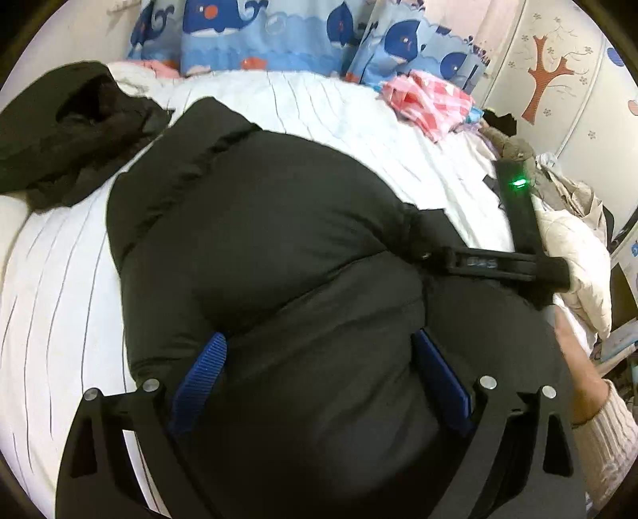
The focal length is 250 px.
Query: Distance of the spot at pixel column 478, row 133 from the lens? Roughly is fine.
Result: 70 centimetres or so.
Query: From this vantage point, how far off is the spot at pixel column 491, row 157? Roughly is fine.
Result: Looks like 64 centimetres.
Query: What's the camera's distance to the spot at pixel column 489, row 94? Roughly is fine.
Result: That's 103 centimetres.
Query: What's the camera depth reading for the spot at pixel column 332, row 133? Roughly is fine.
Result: The spot at pixel column 332, row 133 sits about 46 centimetres away.
